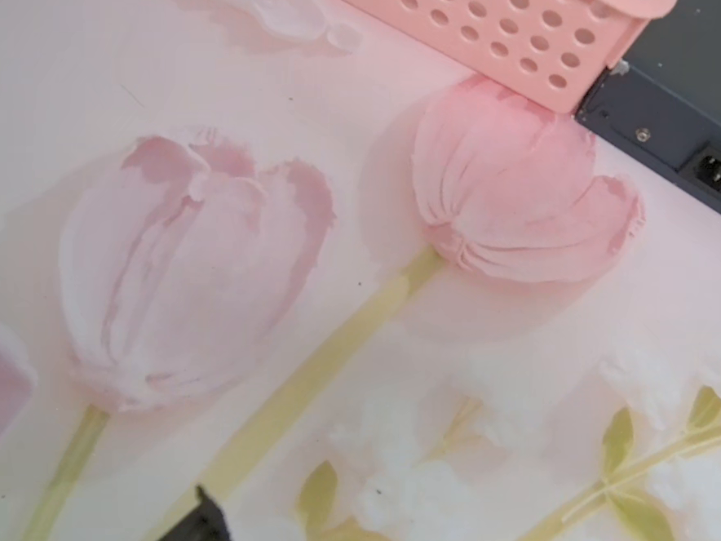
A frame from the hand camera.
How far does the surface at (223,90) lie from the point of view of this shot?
0.249 m
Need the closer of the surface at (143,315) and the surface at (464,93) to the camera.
the surface at (143,315)
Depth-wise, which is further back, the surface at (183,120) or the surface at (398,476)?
the surface at (183,120)
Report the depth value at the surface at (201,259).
0.225 m
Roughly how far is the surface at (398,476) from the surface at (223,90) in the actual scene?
0.164 m
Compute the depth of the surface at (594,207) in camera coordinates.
0.241 m
